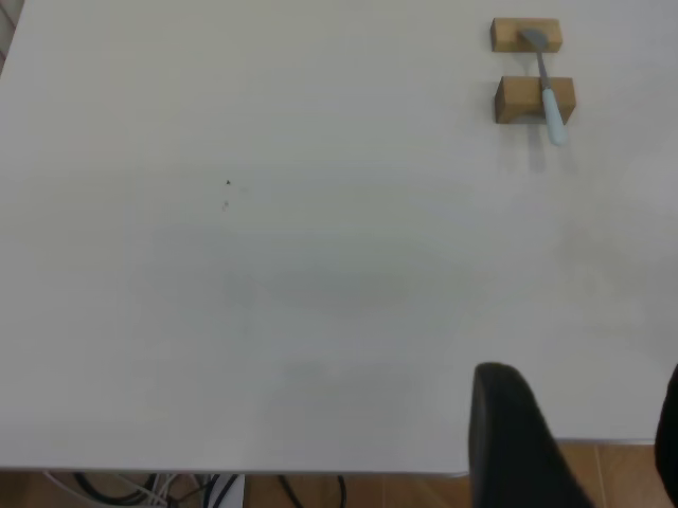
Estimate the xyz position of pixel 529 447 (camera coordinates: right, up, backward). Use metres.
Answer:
(0.026, -0.027, -0.094)

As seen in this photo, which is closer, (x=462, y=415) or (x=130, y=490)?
(x=462, y=415)

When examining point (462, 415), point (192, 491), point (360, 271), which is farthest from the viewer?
point (192, 491)

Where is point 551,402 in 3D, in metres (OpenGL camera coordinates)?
(0.146, -0.101, -0.465)

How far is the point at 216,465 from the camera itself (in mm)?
447

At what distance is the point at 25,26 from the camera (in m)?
0.619

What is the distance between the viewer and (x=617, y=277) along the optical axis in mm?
508

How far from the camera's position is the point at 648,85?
594mm

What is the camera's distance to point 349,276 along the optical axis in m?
0.507

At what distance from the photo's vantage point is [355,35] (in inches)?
24.34

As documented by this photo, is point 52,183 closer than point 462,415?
No

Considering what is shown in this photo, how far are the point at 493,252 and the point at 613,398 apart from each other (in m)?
0.138

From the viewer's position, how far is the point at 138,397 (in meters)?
0.466

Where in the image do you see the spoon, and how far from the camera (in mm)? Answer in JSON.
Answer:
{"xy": [551, 100], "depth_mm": 534}

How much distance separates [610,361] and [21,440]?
42.1 cm

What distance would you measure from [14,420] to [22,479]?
121.9 cm

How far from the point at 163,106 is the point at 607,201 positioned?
389mm

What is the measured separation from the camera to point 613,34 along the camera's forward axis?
24.47 inches
